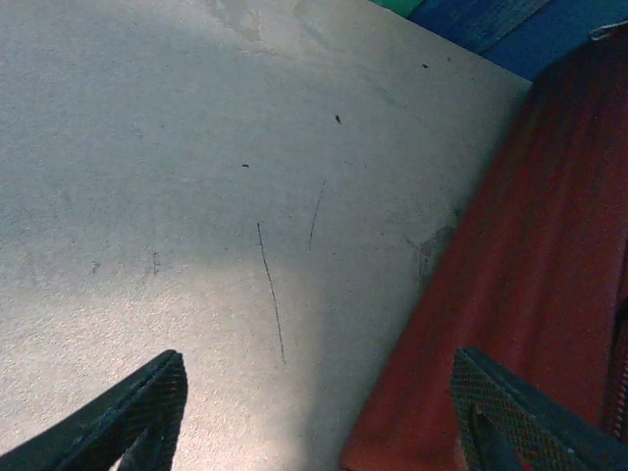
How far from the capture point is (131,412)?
6.9cm

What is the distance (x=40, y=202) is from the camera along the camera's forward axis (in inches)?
5.48

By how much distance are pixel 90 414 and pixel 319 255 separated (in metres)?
0.147

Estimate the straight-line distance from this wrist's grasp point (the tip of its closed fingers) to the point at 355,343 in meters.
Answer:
0.113

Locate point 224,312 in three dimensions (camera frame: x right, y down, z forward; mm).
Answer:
(-41, 34, 171)

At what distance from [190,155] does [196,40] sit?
0.205ft

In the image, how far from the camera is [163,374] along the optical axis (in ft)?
0.270

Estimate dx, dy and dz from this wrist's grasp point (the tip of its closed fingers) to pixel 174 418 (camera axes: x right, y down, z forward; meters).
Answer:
(-0.033, 0.009, -0.007)

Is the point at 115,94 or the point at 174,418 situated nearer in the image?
the point at 174,418

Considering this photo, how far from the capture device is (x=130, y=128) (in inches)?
6.51

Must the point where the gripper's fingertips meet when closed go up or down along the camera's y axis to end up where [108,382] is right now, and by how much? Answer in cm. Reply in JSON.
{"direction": "down", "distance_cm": 2.2}

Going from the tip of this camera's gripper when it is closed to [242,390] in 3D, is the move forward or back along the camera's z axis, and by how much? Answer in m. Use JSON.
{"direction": "forward", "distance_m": 0.073}

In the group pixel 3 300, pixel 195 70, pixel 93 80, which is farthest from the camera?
pixel 195 70

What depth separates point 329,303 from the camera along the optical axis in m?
0.200

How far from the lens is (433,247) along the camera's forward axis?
0.250 meters

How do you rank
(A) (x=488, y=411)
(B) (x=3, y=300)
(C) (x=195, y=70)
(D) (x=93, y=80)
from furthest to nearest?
(C) (x=195, y=70) > (D) (x=93, y=80) > (B) (x=3, y=300) > (A) (x=488, y=411)

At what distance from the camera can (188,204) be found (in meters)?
0.172

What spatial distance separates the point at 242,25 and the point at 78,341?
0.176 meters

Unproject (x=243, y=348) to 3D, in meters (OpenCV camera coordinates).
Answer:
(-0.032, 0.051, 0.172)

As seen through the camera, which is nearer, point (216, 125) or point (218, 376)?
point (218, 376)

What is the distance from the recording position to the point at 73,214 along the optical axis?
0.144 m

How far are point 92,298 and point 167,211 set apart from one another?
0.150 feet

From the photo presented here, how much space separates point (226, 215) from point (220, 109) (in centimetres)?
5.5

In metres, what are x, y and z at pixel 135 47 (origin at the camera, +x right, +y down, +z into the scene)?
(-0.082, -0.086, 0.173)

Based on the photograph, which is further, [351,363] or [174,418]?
[351,363]

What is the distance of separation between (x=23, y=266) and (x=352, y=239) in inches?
5.88

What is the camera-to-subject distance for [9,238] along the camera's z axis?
0.132m
